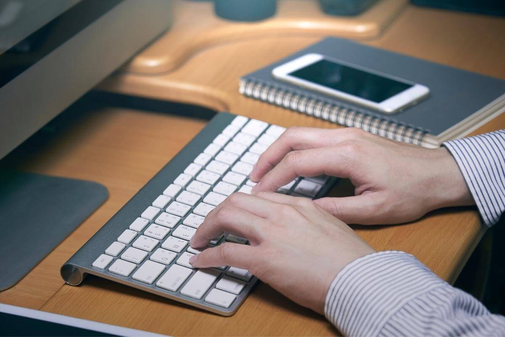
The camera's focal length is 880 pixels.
Judging from the image, the white smartphone located at (350, 82) is about 13cm long.
The notebook spiral binding located at (330, 111) and the white smartphone located at (350, 82) sit about 4cm from each other.
The range from the camera to the notebook spiral binding located at (330, 111) is 74cm.
